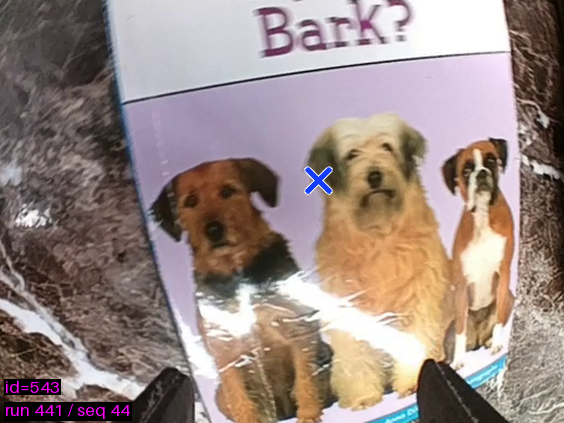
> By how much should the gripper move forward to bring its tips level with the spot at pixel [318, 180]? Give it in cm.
6 cm
